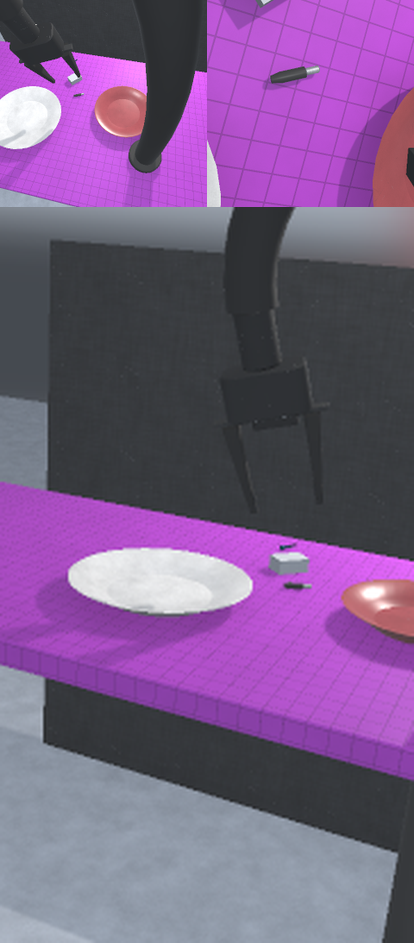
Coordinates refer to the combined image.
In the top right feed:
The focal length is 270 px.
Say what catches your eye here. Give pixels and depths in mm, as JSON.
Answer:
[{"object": "plug", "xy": [293, 74], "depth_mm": 192}]

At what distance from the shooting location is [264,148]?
0.206 metres

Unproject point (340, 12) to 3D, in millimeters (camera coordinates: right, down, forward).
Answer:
(23, -69, 201)

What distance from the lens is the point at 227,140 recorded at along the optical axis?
0.646 feet

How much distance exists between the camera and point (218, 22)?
0.178 metres

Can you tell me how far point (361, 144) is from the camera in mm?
229

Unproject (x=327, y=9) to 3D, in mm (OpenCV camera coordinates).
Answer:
(13, -71, 198)

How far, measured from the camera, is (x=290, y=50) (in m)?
0.196

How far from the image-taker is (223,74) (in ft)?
0.611

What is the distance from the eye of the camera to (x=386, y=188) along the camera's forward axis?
224 millimetres

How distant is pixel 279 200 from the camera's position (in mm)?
218
